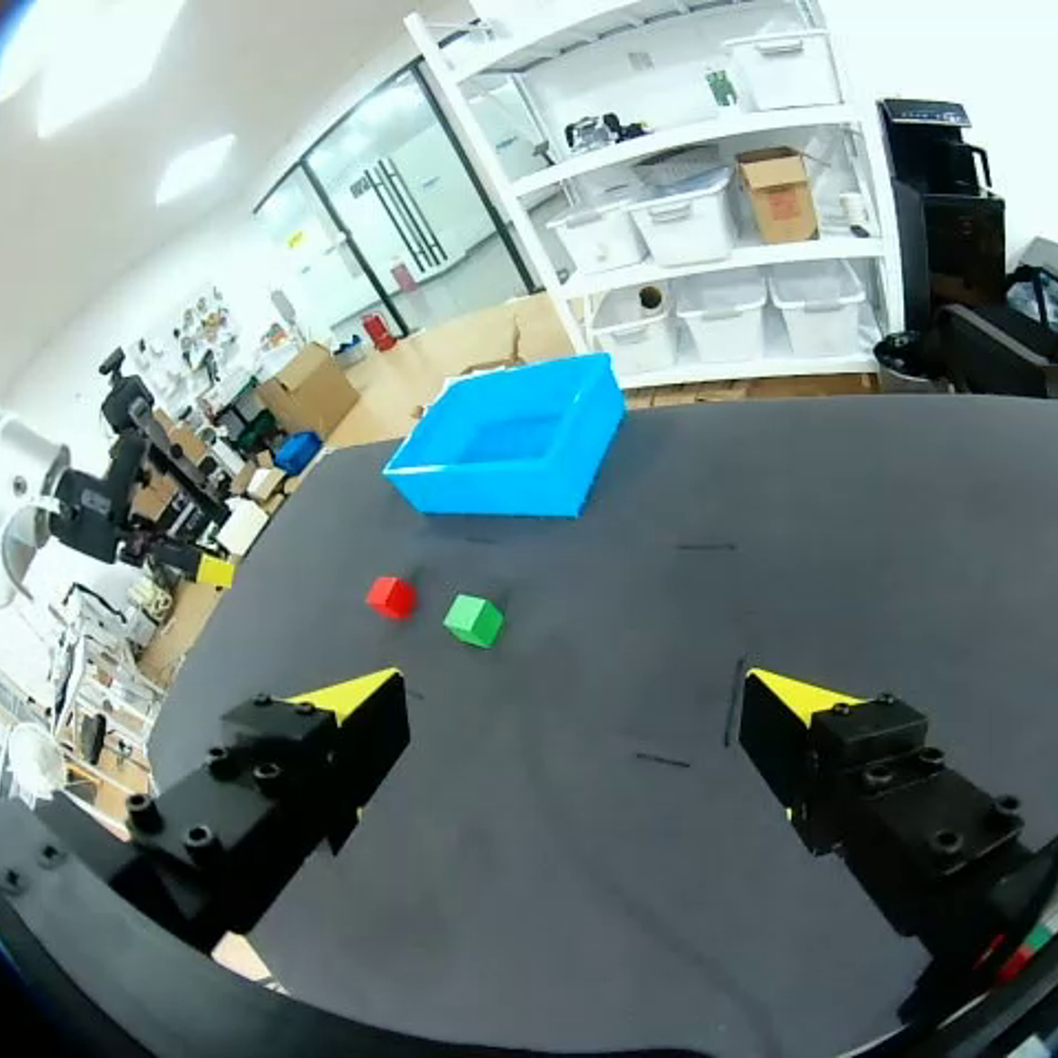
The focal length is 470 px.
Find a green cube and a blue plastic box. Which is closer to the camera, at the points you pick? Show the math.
Green cube: pixel (474, 618), depth ≈ 34.2 cm
Blue plastic box: pixel (514, 441), depth ≈ 54.3 cm
Compare the depths: 34.2 < 54.3
Closer: green cube
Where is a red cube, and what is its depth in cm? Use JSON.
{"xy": [391, 596], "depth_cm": 40.4}
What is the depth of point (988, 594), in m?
0.217
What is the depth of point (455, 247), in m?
3.240
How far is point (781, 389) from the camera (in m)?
1.502
